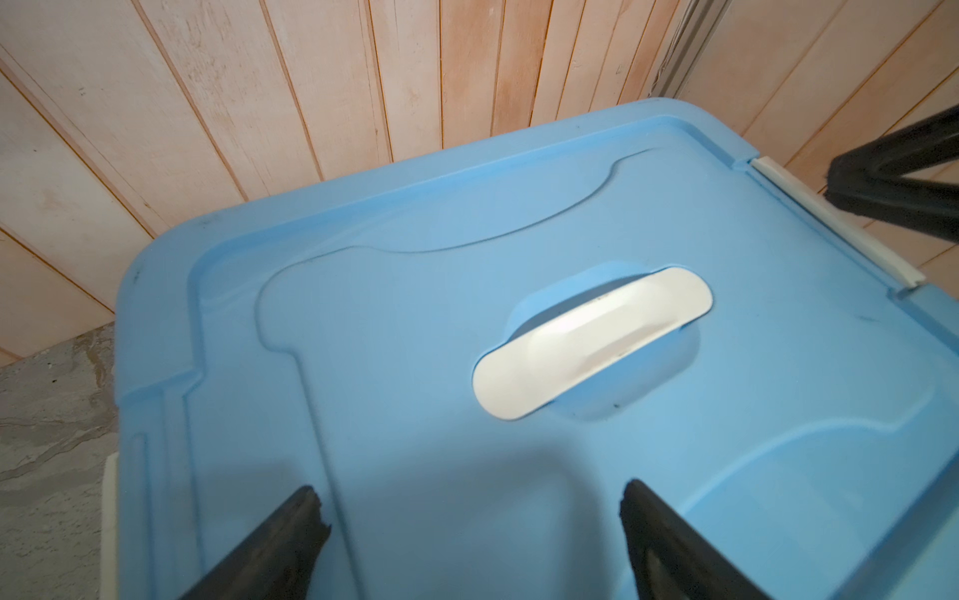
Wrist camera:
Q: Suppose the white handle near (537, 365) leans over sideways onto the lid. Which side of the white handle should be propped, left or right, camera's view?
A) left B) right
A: A)
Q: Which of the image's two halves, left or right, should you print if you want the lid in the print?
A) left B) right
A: A)
